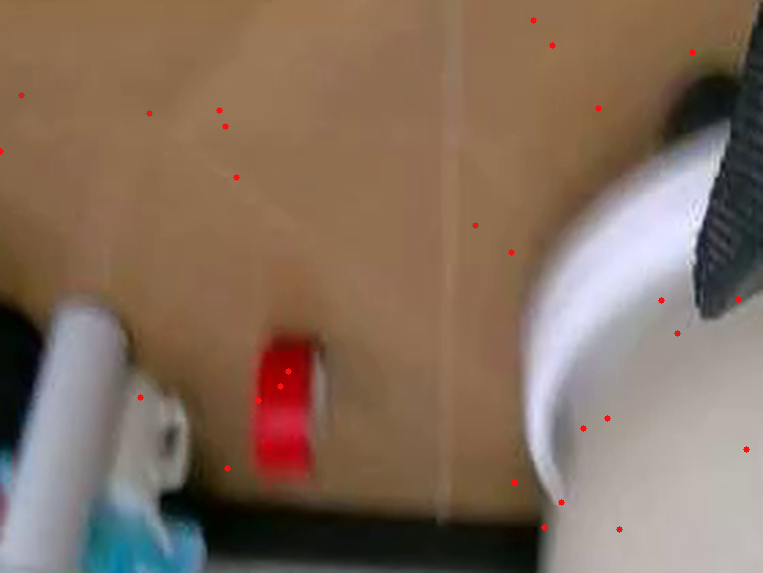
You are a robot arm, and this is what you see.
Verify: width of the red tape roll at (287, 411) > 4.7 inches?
Nope

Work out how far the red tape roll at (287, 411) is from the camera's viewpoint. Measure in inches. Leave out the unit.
29.1

